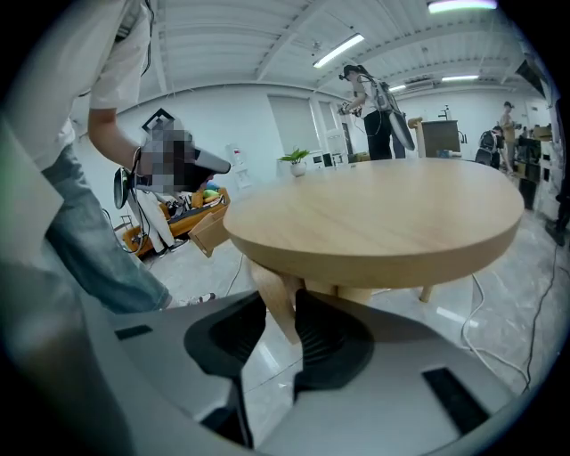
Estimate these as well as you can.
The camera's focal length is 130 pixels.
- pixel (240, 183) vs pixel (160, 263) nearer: Pixel (160, 263)
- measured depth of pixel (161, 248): 5 feet
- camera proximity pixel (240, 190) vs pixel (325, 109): Pixel (240, 190)
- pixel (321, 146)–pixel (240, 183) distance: 10 feet
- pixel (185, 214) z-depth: 6 feet
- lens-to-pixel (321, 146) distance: 12 feet
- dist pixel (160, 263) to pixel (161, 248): 1 foot
